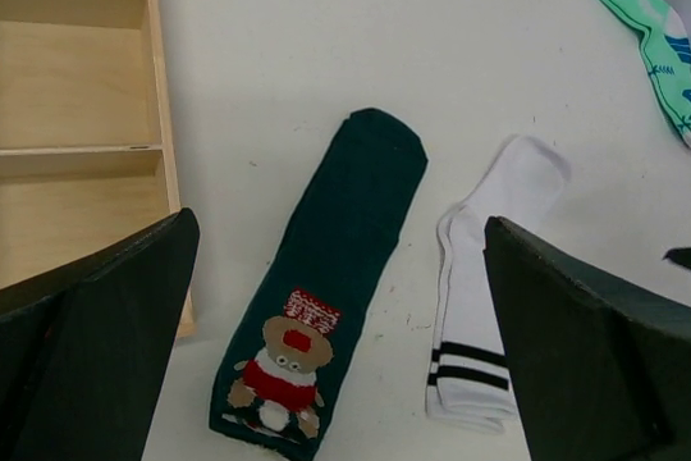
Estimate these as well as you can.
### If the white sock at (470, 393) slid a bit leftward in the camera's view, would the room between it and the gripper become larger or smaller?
smaller

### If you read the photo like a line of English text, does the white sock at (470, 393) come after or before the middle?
after

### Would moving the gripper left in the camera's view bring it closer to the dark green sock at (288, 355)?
yes

